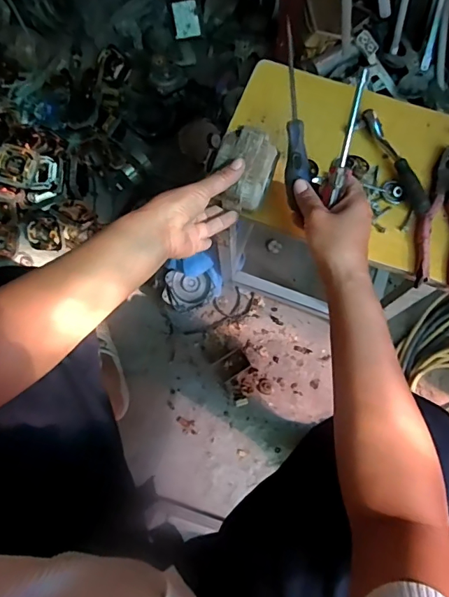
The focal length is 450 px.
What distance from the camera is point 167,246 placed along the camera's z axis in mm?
429

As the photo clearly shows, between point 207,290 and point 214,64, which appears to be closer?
point 207,290

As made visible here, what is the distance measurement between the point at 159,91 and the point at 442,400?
0.912m

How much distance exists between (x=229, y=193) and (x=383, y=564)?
1.187ft

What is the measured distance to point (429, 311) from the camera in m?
0.933

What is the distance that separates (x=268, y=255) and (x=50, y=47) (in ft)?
2.563

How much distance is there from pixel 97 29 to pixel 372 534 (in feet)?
3.960

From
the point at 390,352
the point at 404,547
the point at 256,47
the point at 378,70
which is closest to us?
the point at 404,547

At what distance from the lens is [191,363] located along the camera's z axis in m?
0.946

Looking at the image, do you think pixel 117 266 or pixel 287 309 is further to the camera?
pixel 287 309

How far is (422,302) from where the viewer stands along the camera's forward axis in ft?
3.050

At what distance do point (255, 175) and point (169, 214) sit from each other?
0.114 metres

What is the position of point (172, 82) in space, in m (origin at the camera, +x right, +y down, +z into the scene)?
(-0.122, -0.505, 1.020)

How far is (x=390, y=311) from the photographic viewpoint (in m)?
0.675

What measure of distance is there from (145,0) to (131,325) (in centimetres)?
80.1

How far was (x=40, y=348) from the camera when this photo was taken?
360mm

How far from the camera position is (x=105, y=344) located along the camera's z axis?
2.979 feet

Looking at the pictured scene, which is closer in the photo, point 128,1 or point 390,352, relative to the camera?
point 390,352

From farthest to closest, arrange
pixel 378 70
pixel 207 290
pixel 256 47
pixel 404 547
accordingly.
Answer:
1. pixel 256 47
2. pixel 378 70
3. pixel 207 290
4. pixel 404 547

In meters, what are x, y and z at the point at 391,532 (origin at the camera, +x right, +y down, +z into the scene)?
(0.127, 0.177, 0.348)

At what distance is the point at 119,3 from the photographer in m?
1.068

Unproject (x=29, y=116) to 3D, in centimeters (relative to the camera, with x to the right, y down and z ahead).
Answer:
(-46.1, -43.3, 104.2)

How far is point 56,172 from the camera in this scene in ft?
3.118
